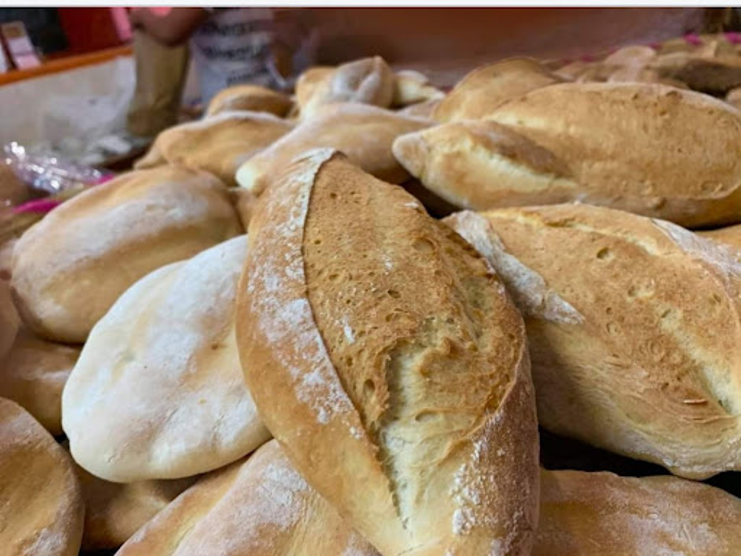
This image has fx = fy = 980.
Operator: The round flatbread at (164, 378) nearer to the lens than the surface at (233, 139)?
Robot: yes
Operator: Camera-to-surface at (350, 411) range? Answer in cm. No need to be exact. Use a full sentence.
Robot: From the viewpoint of this photo, the surface at (350, 411) is 42 centimetres away.
Operator: Is the surface at (714, 456) in excess of 29 centimetres from the lens?
Robot: yes
Operator: Give the 3D distance separating the surface at (164, 186) and the round flatbread at (164, 378). Answer in cm. No need to be exact. Use a full sentence.
Robot: The distance of the surface at (164, 186) from the round flatbread at (164, 378) is about 12 centimetres.
